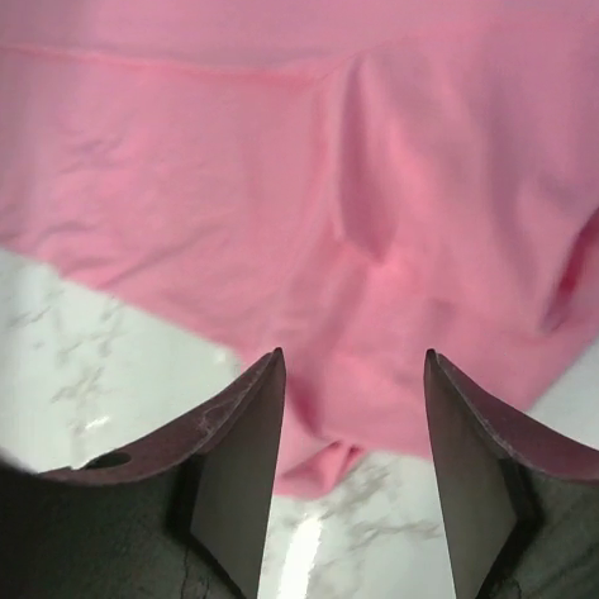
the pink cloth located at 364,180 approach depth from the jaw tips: 17.8 cm
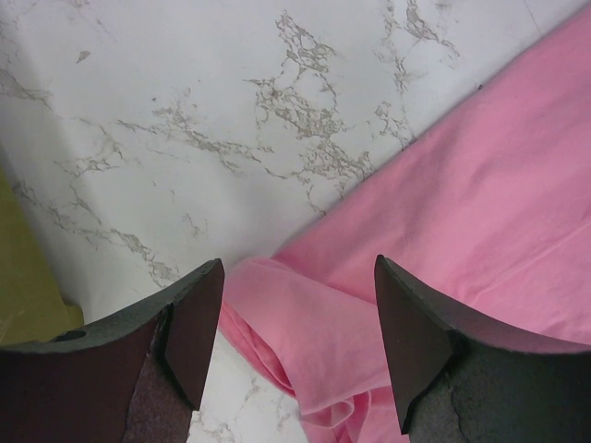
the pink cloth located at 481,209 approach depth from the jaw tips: 8.6 cm
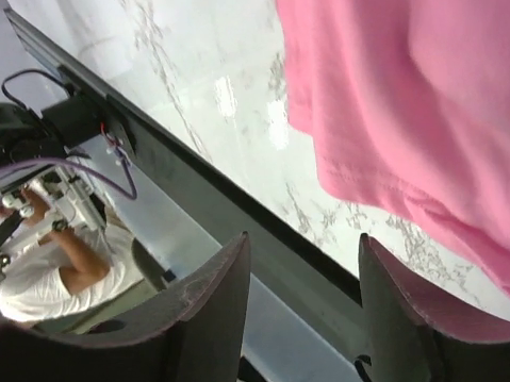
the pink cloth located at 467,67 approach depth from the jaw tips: 5.2 cm
